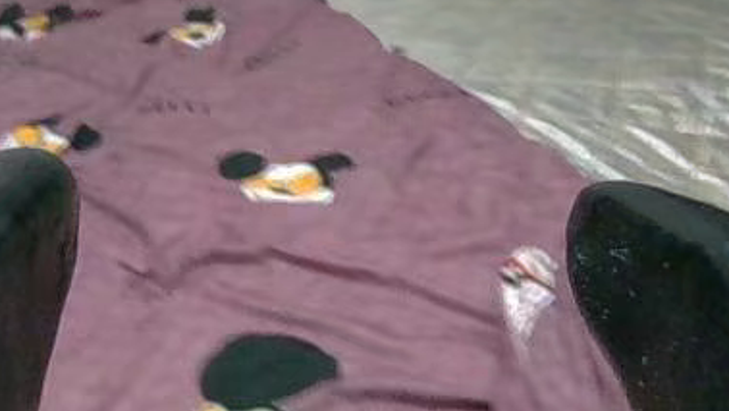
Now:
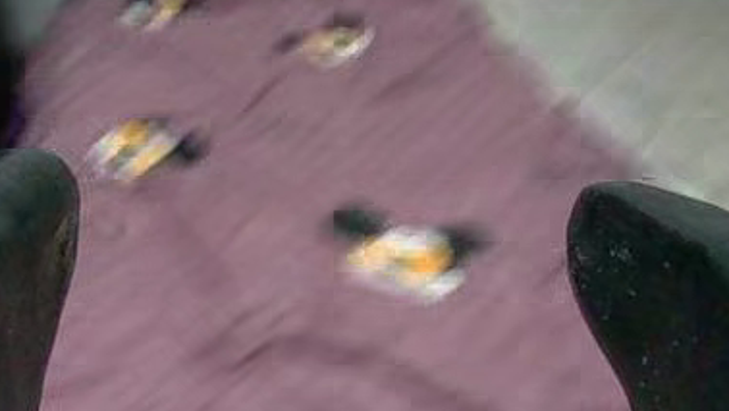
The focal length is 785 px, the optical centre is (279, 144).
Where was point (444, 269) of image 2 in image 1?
[320, 185]
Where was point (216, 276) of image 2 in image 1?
[131, 227]
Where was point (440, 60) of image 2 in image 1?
[288, 33]
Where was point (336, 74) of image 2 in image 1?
[200, 58]
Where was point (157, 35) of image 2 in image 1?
[30, 51]
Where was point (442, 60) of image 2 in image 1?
[290, 32]
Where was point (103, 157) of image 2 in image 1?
hidden
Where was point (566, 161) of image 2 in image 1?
[404, 93]
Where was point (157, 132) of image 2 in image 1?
[48, 132]
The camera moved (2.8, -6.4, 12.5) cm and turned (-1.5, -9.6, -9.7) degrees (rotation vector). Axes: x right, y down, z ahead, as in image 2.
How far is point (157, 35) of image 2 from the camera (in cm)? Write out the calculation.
Same point in image 1: (30, 51)
Lens distortion: small
Corrected for the turn = (30, 51) rotated by (1.5, 9.6, 9.7) degrees = (187, 5)
Parallax in x = 187 − 157 = 30 px
Pixels from centre = 187 − 279 = -92 px
Depth = (focal length × move right − pixels from centre × move ahead) ÷ parallax = (785 × 2.8 − (-92) × 12.5) ÷ 30 = (2198 − (-1150)) ÷ 30 = 3348 ÷ 30 = 111.6 cm
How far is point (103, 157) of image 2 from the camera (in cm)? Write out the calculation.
Same point in image 1: hidden, so can't triangulate
Depth by eye ≈ 85.0 cm
